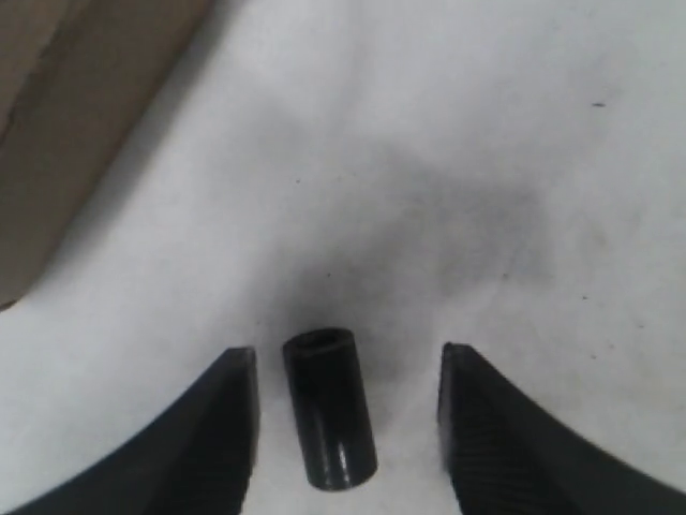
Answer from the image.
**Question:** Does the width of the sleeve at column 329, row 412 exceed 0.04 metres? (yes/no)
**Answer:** No

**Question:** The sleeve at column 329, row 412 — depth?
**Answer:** Approx. 0.119 metres

